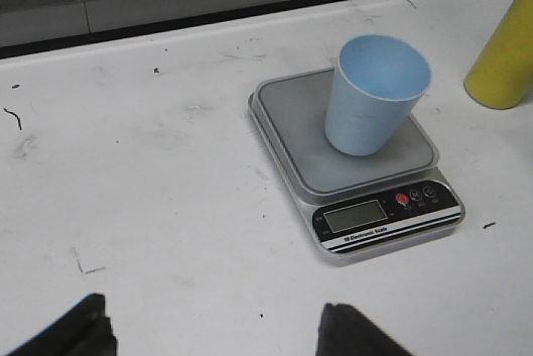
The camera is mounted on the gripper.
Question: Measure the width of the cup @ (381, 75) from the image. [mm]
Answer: About 71 mm, judging by the image.

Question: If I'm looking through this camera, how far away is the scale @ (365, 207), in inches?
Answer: 17.3 in.

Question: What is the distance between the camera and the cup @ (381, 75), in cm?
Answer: Roughly 43.4 cm from the viewpoint.

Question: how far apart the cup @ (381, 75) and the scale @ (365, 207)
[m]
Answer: Around 0.116 m.

